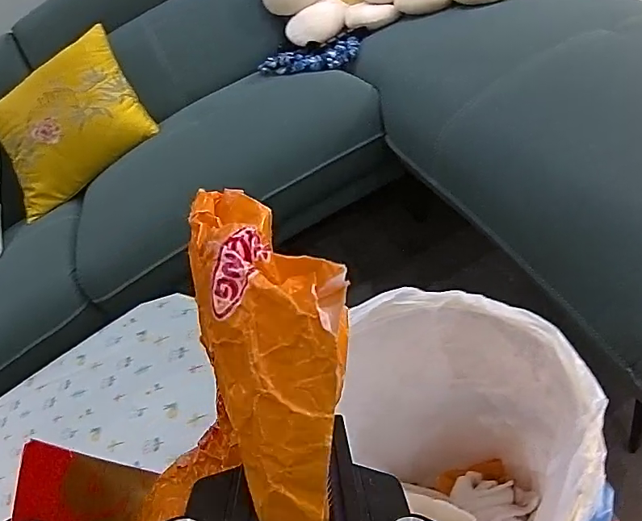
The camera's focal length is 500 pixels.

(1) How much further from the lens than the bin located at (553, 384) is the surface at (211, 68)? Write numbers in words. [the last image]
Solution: nine hundred sixty-three millimetres
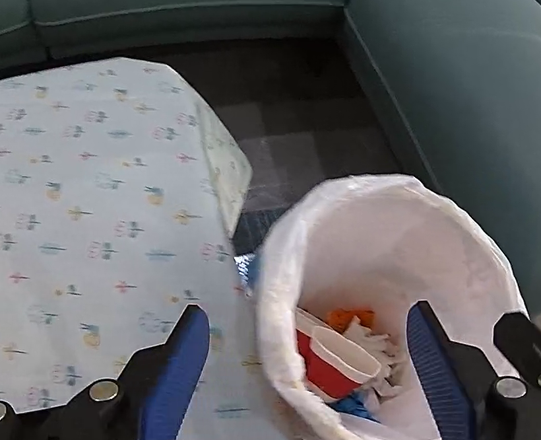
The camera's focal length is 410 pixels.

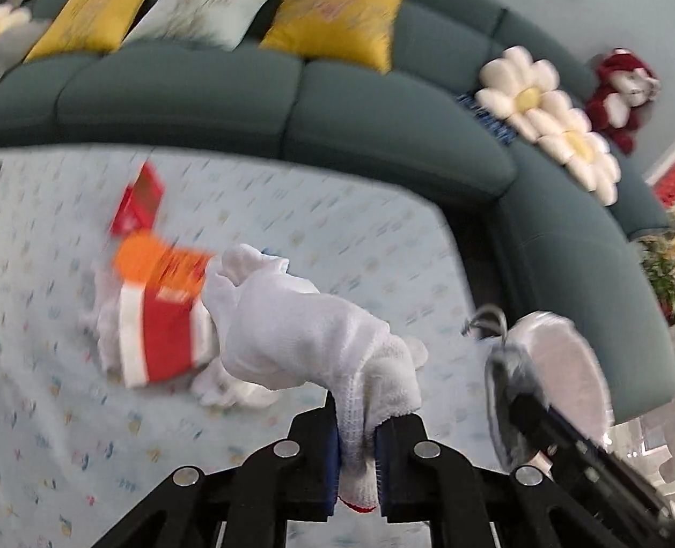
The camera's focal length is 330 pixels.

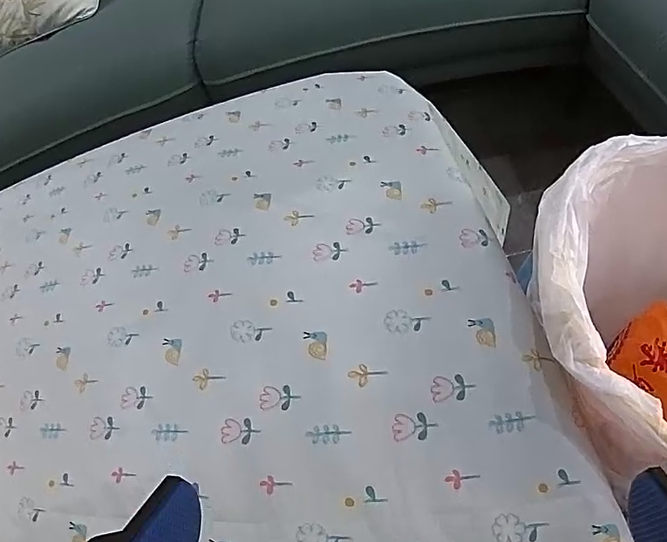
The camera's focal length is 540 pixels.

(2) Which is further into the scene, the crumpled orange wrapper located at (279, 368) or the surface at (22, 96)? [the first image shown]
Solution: the surface at (22, 96)
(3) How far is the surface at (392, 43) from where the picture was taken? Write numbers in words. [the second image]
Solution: six hundred ninety-three millimetres
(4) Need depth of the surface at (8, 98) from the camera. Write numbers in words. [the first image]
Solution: one thousand one hundred seventy-six millimetres
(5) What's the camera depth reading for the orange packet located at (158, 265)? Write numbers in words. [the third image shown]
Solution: three hundred five millimetres
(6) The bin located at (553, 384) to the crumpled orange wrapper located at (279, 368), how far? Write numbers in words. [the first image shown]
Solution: three hundred twenty millimetres
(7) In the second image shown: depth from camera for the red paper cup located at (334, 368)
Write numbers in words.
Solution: four hundred twenty-nine millimetres
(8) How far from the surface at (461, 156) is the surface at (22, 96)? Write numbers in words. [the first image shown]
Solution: one thousand one hundred sixty millimetres
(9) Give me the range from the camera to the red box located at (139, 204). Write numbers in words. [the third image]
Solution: three hundred twenty-four millimetres
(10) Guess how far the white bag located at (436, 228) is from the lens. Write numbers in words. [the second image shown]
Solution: three hundred ninety-five millimetres
